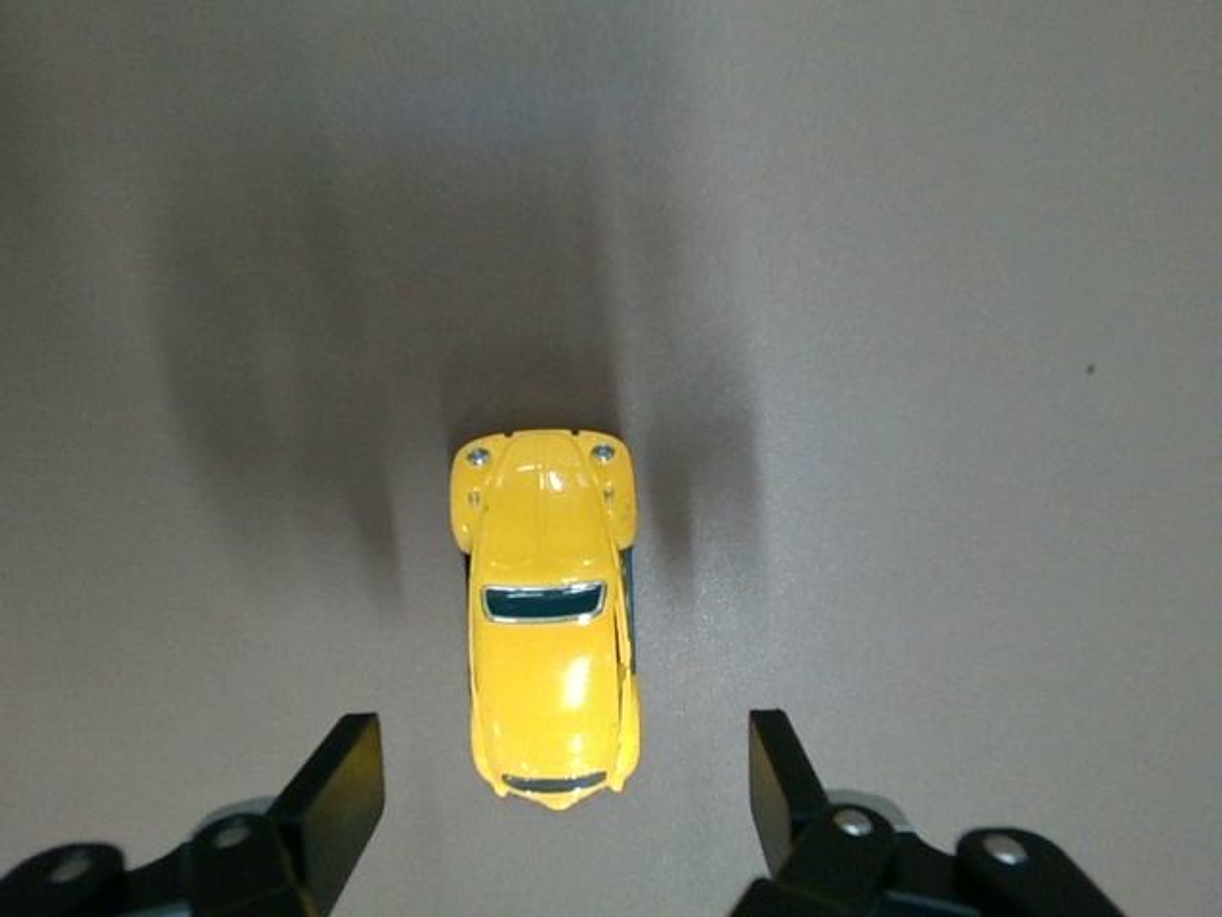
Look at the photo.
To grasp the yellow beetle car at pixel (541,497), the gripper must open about 4 centimeters.
